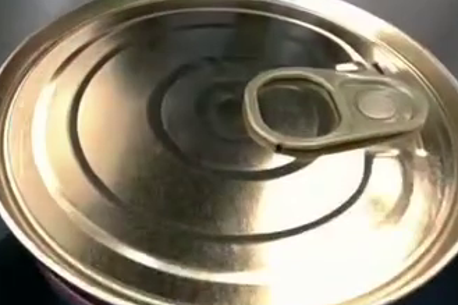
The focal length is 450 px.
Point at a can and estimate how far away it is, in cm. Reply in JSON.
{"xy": [234, 148], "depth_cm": 7.9}
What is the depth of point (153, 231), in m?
0.069
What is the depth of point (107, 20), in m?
0.099
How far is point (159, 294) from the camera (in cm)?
6.3
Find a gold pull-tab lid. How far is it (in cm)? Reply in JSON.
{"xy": [380, 109], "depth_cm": 8.0}
